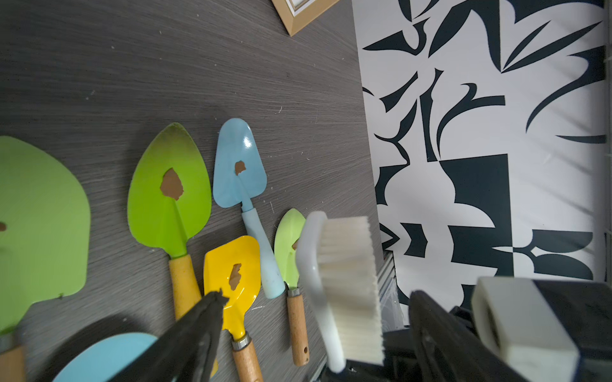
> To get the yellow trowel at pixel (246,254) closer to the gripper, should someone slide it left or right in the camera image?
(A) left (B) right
(B) right
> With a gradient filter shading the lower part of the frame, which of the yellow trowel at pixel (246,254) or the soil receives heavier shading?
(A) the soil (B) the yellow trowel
(B) the yellow trowel
